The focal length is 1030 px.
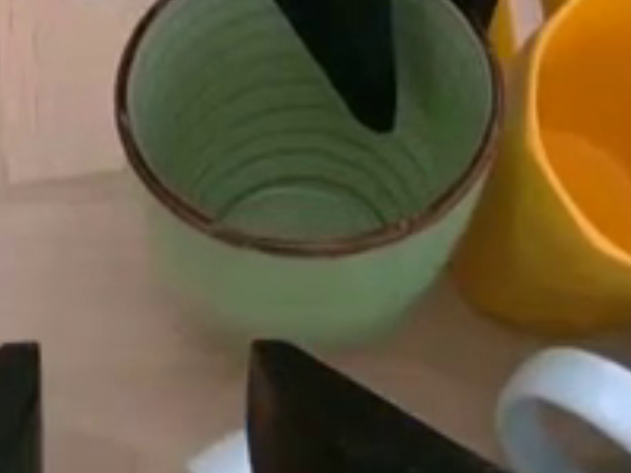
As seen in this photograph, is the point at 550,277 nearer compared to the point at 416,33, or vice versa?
the point at 416,33

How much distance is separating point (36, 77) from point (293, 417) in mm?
328

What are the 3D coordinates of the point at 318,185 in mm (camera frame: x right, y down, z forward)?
(-1, -15, 323)

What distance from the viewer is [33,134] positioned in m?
0.385

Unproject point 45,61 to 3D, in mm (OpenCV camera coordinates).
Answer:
(-106, -69, 395)

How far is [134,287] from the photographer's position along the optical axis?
33.3cm

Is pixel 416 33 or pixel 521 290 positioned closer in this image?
pixel 416 33

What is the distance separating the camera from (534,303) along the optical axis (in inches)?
12.82

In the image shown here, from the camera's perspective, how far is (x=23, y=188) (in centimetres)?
33.5

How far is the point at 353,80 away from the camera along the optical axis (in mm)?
261

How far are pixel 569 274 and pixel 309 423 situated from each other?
21.2 cm

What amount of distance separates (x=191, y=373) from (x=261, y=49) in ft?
0.364

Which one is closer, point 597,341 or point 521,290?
point 521,290

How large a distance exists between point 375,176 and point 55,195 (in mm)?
106

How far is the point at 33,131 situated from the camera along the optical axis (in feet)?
1.265

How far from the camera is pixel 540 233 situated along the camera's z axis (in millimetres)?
287

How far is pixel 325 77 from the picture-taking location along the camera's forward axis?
0.928 ft
